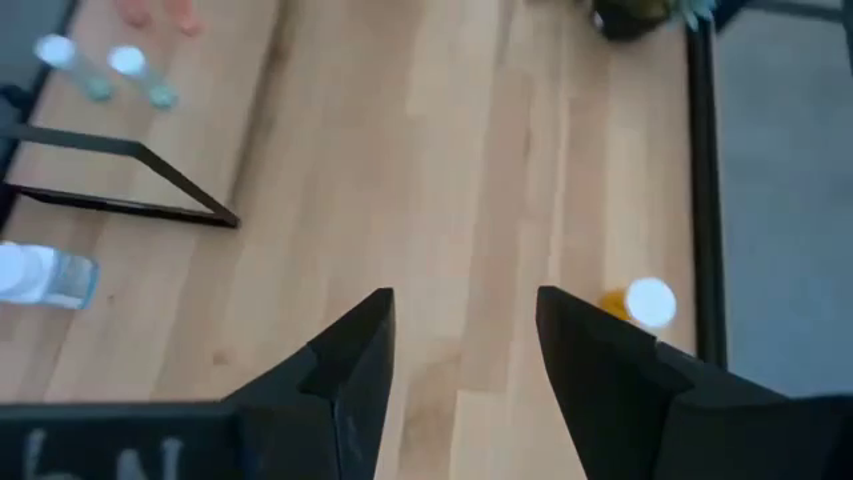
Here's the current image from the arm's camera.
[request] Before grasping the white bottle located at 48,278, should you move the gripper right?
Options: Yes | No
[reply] No
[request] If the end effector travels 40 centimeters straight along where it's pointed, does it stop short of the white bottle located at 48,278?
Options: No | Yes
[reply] No
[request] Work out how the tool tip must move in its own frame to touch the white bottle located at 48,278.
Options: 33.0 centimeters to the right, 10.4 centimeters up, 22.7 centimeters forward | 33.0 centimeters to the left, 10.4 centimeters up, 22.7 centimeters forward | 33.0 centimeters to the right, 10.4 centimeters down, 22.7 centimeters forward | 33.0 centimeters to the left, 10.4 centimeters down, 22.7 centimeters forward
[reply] 33.0 centimeters to the left, 10.4 centimeters down, 22.7 centimeters forward
